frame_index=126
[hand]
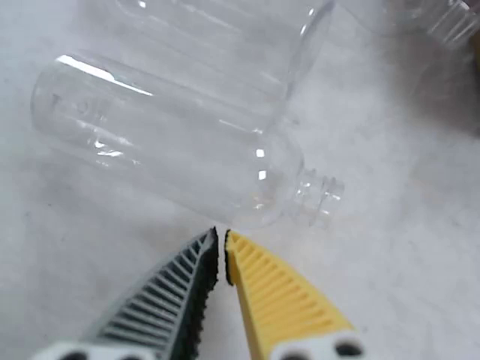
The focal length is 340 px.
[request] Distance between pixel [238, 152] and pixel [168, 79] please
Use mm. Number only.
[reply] 47
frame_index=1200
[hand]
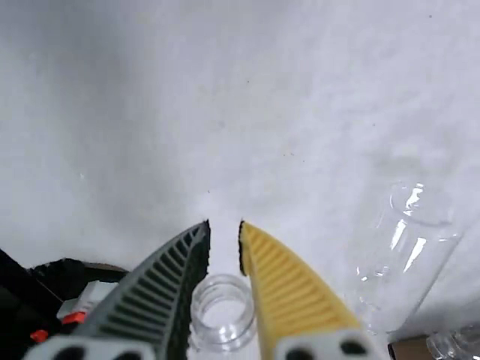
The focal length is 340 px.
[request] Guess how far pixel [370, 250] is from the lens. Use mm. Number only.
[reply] 217
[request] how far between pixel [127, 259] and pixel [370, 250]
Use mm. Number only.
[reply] 161
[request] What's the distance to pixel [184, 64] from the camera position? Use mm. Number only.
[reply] 152
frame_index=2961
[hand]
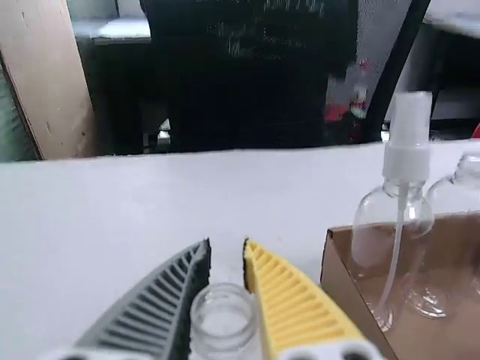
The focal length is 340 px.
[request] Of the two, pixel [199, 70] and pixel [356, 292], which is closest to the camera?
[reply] pixel [356, 292]
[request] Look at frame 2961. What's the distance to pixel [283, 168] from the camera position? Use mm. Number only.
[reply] 385
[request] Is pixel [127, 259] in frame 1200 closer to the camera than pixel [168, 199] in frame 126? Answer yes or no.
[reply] No.
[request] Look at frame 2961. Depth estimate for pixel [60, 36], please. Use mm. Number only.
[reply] 1089
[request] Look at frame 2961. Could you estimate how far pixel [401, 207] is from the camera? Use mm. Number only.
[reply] 180
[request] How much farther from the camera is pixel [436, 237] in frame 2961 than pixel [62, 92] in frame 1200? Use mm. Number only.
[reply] 81
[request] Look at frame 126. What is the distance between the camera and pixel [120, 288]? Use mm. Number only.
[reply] 144
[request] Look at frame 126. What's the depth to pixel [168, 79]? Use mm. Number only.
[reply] 153
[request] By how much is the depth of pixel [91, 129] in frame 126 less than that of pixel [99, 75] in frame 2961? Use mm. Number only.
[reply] 1129
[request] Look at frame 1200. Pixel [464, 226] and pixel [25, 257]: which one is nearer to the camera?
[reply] pixel [464, 226]
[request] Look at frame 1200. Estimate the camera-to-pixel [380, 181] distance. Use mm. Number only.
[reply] 186
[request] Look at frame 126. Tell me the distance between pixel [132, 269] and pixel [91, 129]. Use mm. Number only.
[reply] 65
